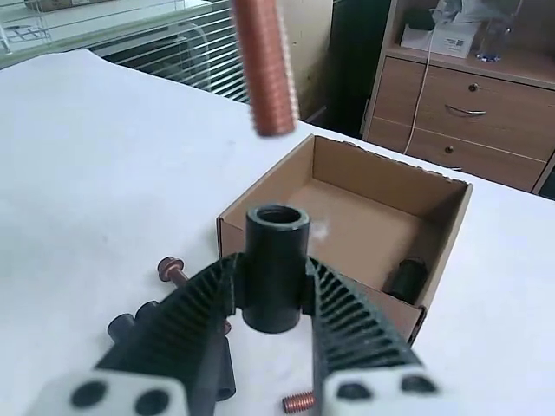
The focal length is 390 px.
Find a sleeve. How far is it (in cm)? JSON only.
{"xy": [275, 263], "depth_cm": 11.9}
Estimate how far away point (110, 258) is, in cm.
31.4
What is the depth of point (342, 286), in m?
0.11
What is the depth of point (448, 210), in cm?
35.0
